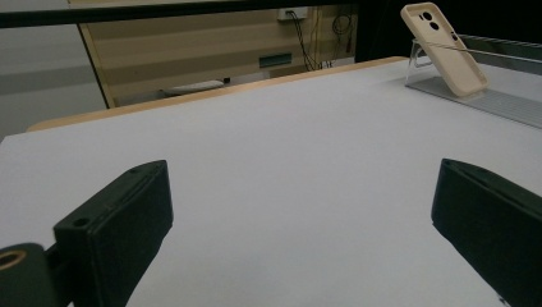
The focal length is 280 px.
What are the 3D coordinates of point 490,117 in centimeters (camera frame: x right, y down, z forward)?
(28.1, -4.7, 35.4)

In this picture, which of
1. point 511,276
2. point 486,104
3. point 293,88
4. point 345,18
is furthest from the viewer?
point 345,18

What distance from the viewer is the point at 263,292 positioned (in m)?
0.16

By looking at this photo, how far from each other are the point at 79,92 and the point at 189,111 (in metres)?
1.13

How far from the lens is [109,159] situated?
0.29 meters

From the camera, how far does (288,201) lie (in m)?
0.23

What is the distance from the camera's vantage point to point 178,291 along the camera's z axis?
164 mm

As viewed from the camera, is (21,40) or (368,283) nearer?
(368,283)

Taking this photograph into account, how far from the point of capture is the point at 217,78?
151.1cm

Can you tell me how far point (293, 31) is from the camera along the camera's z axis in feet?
5.16

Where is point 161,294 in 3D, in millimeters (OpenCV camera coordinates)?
(-64, 83, 161)

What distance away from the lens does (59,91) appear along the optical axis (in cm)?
118.0

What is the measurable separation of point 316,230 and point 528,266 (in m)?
0.14

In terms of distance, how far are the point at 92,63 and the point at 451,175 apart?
1.45 m

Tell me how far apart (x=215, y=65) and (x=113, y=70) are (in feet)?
1.59

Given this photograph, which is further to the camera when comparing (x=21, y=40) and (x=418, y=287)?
(x=21, y=40)

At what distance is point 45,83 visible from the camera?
1146 millimetres

